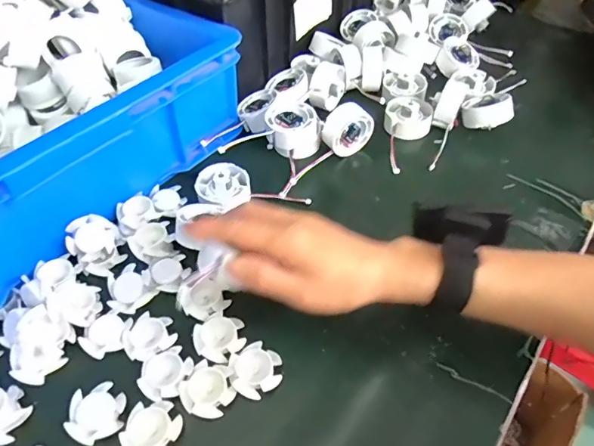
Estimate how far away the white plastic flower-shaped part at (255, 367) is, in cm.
36.0
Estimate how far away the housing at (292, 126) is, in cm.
51.3
